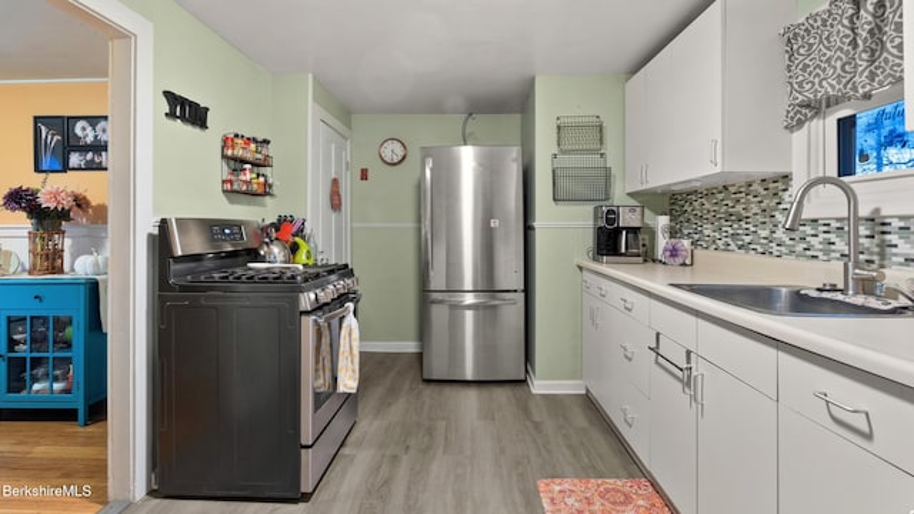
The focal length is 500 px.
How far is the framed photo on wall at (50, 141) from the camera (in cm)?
346.1
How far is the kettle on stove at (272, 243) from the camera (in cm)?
294.5
